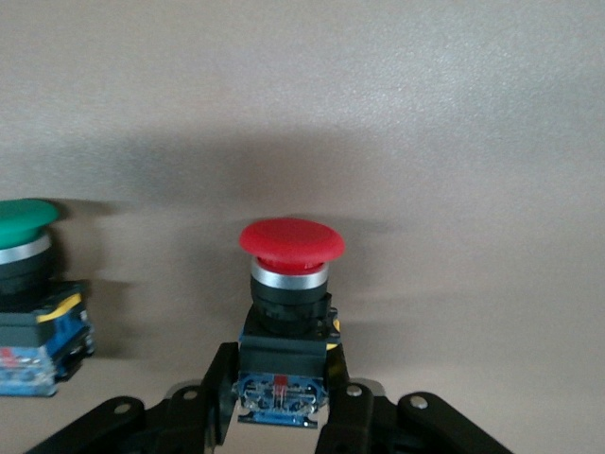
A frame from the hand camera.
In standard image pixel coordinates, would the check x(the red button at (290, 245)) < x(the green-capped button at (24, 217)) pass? no
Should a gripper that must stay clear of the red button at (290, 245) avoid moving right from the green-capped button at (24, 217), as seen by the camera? yes
